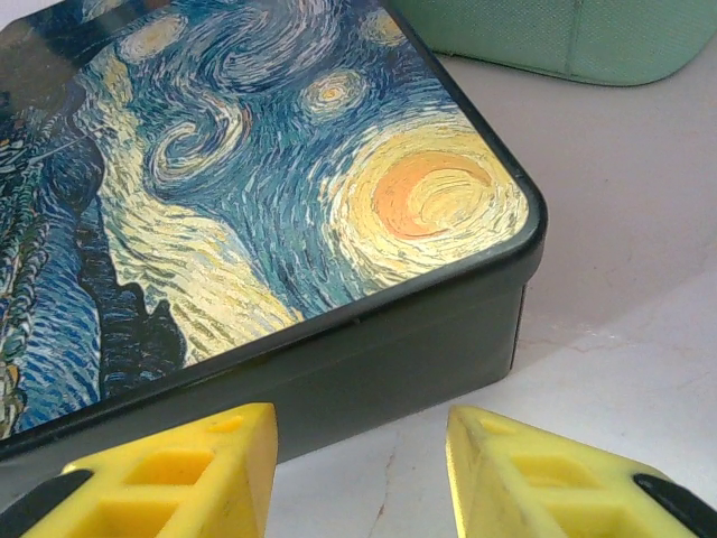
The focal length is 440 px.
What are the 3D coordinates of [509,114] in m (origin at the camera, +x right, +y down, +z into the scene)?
(0.078, -0.079, 0.224)

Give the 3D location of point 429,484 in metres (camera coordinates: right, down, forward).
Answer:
(0.024, 0.071, 0.144)

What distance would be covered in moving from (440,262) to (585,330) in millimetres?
96

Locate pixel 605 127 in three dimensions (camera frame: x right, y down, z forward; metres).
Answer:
(0.117, -0.066, 0.204)

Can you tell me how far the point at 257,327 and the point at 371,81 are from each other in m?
0.077

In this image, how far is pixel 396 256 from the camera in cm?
9.4

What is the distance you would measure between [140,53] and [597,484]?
0.198 meters

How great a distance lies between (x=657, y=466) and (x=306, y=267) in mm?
122

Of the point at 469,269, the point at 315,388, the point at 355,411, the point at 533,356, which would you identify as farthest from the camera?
the point at 533,356

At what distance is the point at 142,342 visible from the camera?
98 mm

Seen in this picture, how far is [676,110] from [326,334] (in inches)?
8.11

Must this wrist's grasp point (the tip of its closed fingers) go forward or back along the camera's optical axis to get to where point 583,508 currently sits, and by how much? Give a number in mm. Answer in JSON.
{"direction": "back", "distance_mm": 35}

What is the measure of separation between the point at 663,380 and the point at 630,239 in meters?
0.057

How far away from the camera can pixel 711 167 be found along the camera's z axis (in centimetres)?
17.9

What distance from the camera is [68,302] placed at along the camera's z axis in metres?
0.109

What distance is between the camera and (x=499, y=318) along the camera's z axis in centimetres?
11.5

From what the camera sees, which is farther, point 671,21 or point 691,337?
point 671,21

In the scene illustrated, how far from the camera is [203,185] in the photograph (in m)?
0.120

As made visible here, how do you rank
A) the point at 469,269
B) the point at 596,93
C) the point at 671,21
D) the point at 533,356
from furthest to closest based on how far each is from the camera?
the point at 596,93
the point at 671,21
the point at 533,356
the point at 469,269

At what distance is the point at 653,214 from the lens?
0.174 m

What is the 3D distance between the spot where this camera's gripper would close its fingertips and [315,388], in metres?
0.021

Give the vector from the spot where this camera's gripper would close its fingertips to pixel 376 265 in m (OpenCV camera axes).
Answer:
(0.003, -0.034, 0.000)

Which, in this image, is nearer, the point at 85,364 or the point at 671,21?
the point at 85,364

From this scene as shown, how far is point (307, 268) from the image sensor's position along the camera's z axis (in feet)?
0.320

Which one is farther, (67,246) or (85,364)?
(67,246)

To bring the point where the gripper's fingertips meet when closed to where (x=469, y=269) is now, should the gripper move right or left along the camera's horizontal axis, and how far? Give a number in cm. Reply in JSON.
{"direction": "right", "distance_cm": 2.2}

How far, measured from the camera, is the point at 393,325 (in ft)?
0.309
